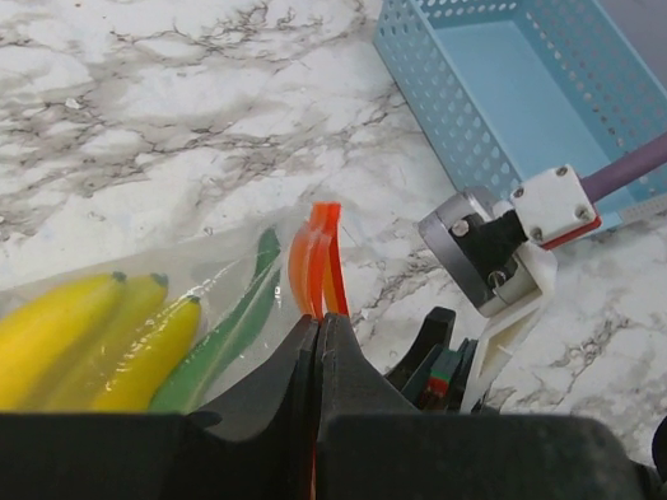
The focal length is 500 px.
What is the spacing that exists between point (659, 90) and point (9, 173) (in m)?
0.548

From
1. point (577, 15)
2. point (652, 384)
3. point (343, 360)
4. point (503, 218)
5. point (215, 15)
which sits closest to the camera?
point (343, 360)

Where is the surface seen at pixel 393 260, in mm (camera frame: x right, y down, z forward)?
(49, 8, 405)

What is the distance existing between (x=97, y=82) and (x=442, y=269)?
32.1cm

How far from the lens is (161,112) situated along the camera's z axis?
0.413m

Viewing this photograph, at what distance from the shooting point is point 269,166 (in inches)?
16.34

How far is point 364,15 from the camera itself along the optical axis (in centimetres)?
52.3

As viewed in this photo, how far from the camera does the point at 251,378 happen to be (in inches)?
3.69

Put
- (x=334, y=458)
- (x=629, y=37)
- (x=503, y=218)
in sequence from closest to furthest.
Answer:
(x=334, y=458) → (x=503, y=218) → (x=629, y=37)

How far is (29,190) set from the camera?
0.358 m

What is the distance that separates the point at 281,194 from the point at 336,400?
335 millimetres

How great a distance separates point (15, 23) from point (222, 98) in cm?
17.5

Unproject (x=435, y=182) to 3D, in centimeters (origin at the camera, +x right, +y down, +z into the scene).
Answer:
(9.2, -6.1, 45.0)

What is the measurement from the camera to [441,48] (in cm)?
40.4

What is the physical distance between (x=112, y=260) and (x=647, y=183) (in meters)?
0.475

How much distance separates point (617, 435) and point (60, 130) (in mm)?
496

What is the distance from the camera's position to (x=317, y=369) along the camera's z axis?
10.0cm

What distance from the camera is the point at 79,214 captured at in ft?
1.179

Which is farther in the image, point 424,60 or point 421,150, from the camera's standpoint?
point 421,150

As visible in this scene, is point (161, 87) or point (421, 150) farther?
point (421, 150)

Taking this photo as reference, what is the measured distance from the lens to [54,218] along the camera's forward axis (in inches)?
13.93

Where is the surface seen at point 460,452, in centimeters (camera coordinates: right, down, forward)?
(0.8, 1.3, 3.1)
